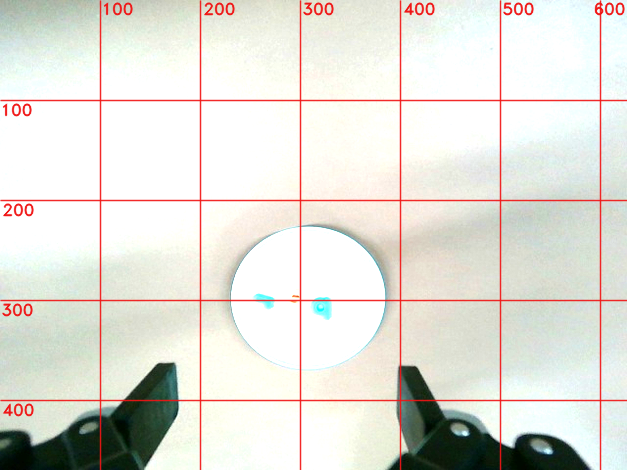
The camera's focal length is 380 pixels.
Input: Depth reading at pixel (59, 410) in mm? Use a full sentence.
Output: From the lens, pixel (59, 410) is about 554mm away.
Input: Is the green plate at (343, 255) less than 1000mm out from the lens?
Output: yes
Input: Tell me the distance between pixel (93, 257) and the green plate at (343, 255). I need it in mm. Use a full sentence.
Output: A straight line from pixel (93, 257) to the green plate at (343, 255) would be 328mm long.
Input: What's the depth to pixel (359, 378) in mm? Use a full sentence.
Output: The distance from the camera to pixel (359, 378) is 549mm.
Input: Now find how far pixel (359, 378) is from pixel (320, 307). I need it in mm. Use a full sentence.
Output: The estimated distance from pixel (359, 378) to pixel (320, 307) is 127mm.
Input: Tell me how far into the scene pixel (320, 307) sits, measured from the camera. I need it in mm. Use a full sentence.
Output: Pixel (320, 307) has a depth from the camera of 515mm.
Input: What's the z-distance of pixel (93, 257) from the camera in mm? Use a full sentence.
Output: In camera coordinates, pixel (93, 257) has a depth of 495mm.
